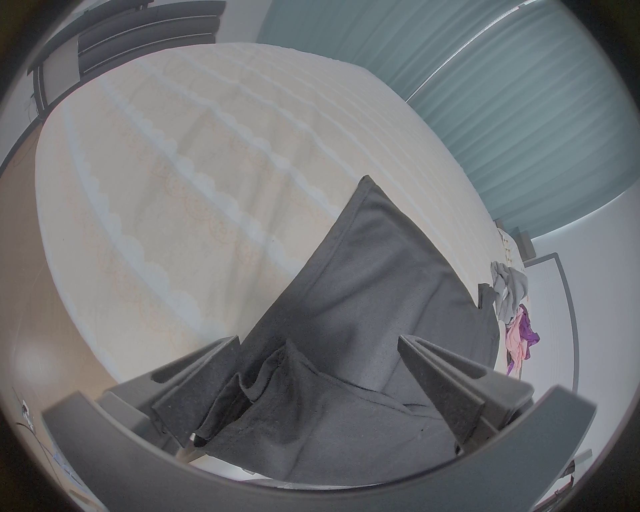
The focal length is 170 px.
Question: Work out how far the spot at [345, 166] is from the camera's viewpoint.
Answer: 21.4 cm

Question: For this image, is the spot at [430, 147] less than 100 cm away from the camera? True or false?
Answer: true

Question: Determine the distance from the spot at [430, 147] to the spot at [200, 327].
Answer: 81.5 cm

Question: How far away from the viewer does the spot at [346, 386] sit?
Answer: 12.7 cm

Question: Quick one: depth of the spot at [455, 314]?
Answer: 23.9 cm

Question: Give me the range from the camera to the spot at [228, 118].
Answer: 15.2 cm

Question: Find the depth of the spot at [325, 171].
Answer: 19.3 cm

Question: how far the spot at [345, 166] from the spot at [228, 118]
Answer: 15.7 cm

